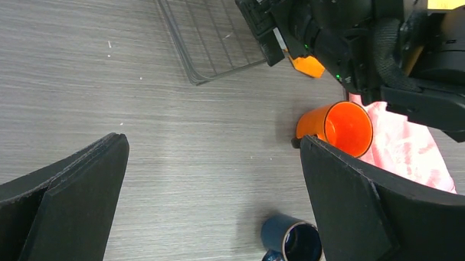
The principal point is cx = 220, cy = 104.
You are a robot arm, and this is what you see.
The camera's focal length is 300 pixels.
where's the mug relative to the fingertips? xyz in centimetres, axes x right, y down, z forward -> (20.7, 2.5, 35.1)
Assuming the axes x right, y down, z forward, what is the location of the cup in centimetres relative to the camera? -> (10.9, 20.5, 42.9)
